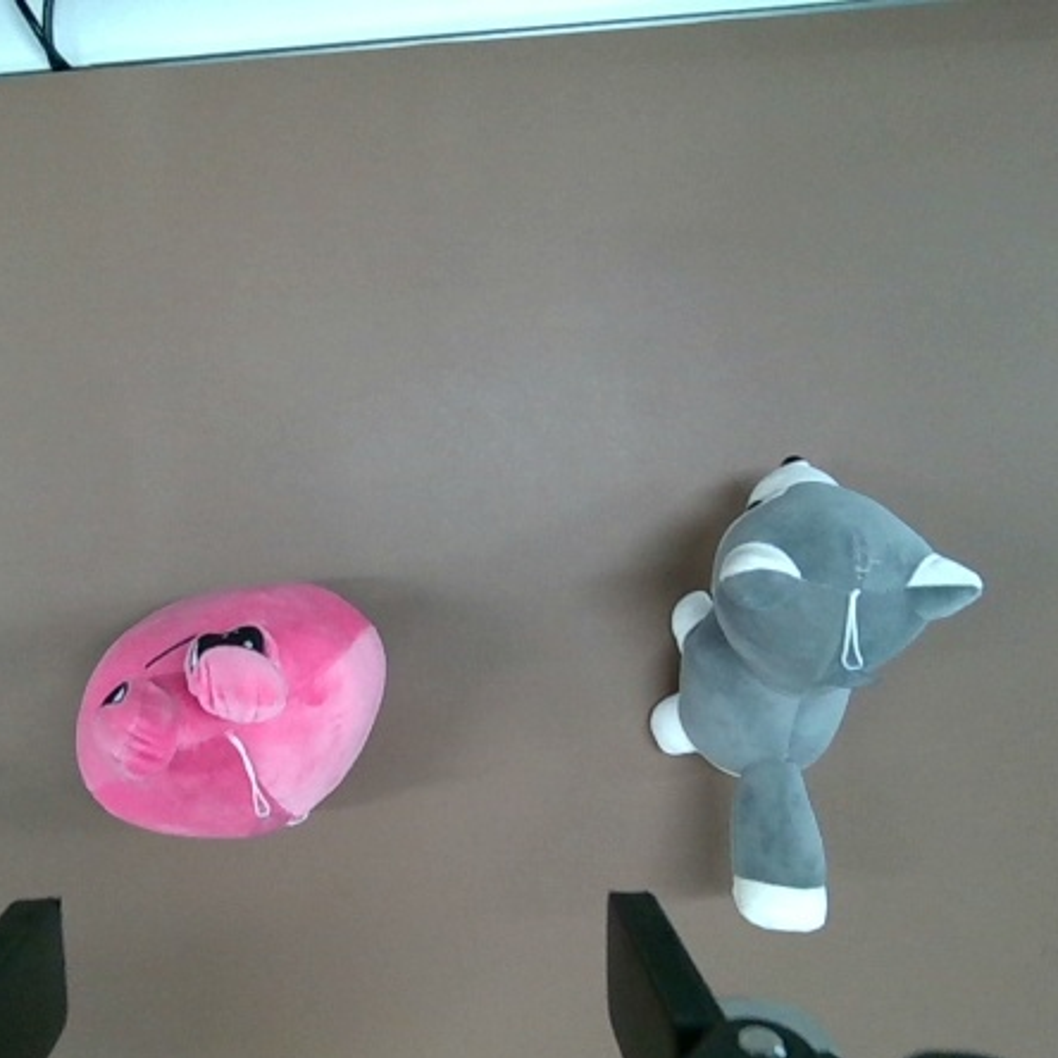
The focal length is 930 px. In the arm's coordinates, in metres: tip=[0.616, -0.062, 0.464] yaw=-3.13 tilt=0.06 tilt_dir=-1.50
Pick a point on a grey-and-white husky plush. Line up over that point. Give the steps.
Grey-and-white husky plush: pixel (828, 584)
Going straight down, the gripper lands at: (375, 639)
Offset right in the image ≈ 0.240 m
Offset up in the image ≈ 0.035 m
Image right, in the arm's axes = (cos(yaw), sin(yaw)) = (cos(-3.13), sin(-3.13)) = (-1.000, -0.012)
Image up, in the arm's axes = (-sin(yaw), cos(yaw)) = (0.012, -1.000)
Move = offset right × image right + offset up × image up = 0.240 × (-1.000, -0.012) + 0.035 × (0.012, -1.000) = (-0.240, -0.038) m
New position = tip + move = (0.616, -0.062) + (-0.240, -0.038) = (0.376, -0.100) m
Distance to move = √((-0.240)² + (-0.038)²) = 0.243 m
Lined up already (within 0.02 m)? 0.243 ≥ 0.02, so no
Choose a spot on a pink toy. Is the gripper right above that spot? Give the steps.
Pink toy: pixel (229, 708)
Going straight down, the gripper lands at: (375, 639)
Offset right in the image ≈ -0.069 m
Offset up in the image ≈ -0.019 m
Image right, in the arm's axes = (cos(yaw), sin(yaw)) = (cos(-3.13), sin(-3.13)) = (-1.000, -0.012)
Image up, in the arm's axes = (-sin(yaw), cos(yaw)) = (0.012, -1.000)
Move = offset right × image right + offset up × image up = -0.069 × (-1.000, -0.012) + (-0.019) × (0.012, -1.000) = (0.069, 0.020) m
New position = tip + move = (0.616, -0.062) + (0.069, 0.020) = (0.685, -0.042) m
Distance to move = √(0.069² + 0.020²) = 0.072 m
Lined up (within 0.02 m)? 0.072 ≥ 0.02, so no
